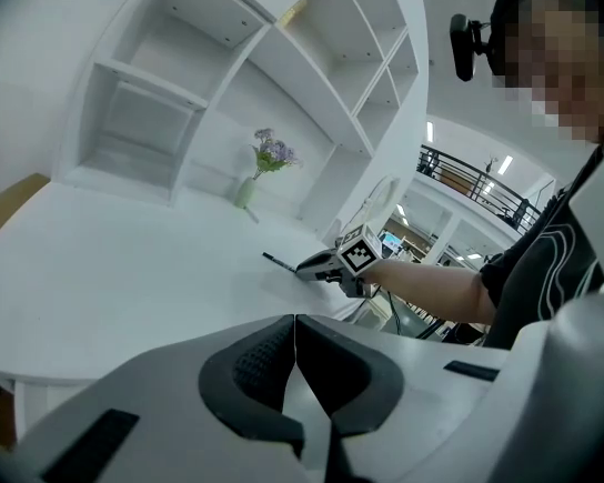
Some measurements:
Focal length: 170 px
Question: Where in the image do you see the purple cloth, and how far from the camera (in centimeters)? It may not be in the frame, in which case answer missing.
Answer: missing

